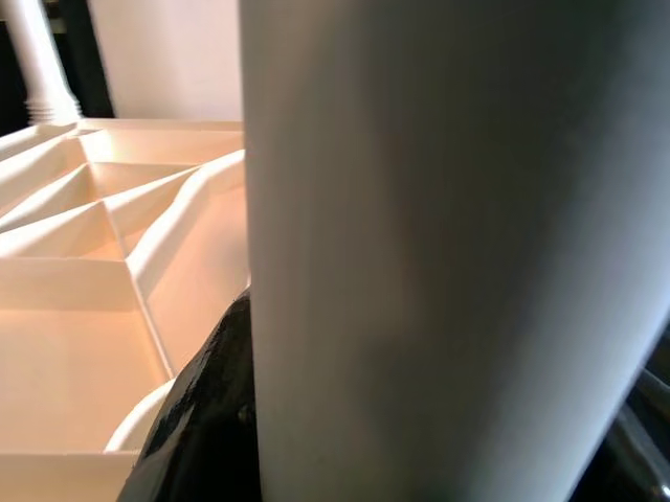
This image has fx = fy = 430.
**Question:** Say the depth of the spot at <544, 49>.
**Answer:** Looks like 39 mm.

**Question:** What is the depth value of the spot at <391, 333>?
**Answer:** Depth: 52 mm.

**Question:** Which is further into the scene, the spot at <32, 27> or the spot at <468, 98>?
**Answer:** The spot at <32, 27> is the farther one.

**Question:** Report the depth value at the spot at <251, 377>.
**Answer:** Roughly 65 mm.

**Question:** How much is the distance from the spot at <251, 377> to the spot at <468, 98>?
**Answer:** roughly 50 mm

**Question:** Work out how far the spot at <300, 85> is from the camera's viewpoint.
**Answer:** 52 mm, roughly.

